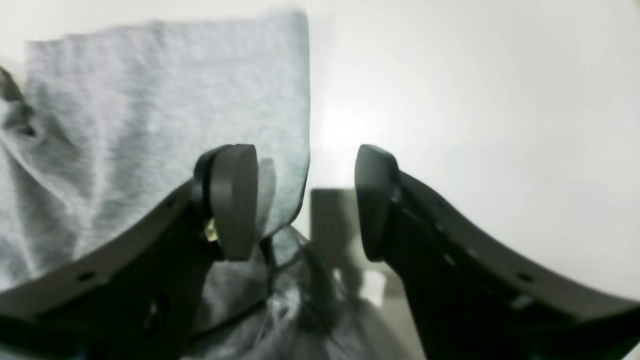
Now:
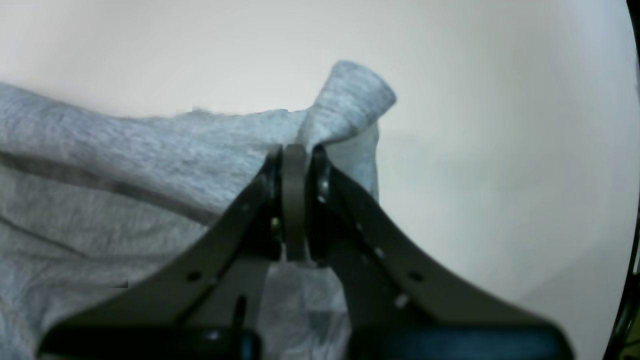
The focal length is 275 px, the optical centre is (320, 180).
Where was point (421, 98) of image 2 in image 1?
[506, 109]
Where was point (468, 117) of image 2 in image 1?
[622, 127]
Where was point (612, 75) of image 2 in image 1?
out of view
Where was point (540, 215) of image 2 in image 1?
out of view
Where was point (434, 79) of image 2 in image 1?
[535, 64]
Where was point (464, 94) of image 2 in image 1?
[609, 80]
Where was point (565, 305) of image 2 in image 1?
out of view
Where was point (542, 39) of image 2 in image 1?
out of view
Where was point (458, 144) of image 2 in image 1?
[598, 188]
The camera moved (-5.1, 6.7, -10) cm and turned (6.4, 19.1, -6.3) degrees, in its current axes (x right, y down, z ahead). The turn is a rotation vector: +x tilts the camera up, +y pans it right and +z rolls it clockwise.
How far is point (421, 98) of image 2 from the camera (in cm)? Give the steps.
Same point in image 1: (506, 109)
Lens distortion: small
Without the rotation = (506, 109) rotated by (-6.4, -19.1, 6.3) degrees = (396, 162)
Shift in y = 162 − 98 = 64 px
Pixels from centre = 162 − 180 = -18 px
Depth = (focal length × move down − pixels from centre × move ahead) / shift = (275 × 6.7 − (-18) × (-10)) / 64 = (1842.5 − 180) / 64 = 1662.5 / 64 = 26.0 cm
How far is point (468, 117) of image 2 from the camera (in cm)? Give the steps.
Same point in image 1: (622, 127)
Lens distortion: too large to triangulate
Depth by eye ≈ 27.0 cm
